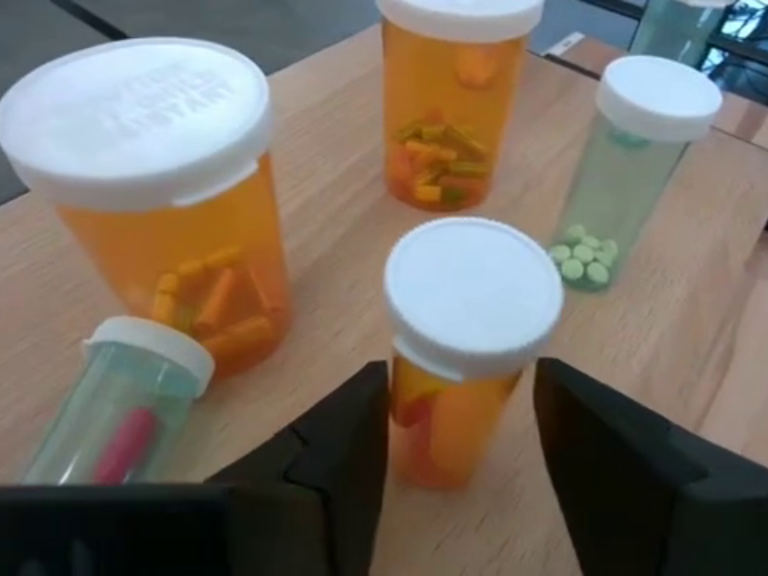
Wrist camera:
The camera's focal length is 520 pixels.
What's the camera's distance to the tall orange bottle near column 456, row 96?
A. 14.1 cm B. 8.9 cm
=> A
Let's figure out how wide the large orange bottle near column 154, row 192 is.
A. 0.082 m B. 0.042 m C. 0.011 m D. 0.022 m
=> B
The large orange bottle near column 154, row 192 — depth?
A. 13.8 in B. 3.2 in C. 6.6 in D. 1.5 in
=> B
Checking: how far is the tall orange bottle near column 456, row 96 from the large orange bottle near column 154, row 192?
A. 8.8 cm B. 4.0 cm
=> A
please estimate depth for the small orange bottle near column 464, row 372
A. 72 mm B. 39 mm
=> A
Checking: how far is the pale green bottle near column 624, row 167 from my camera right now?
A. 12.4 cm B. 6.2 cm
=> A
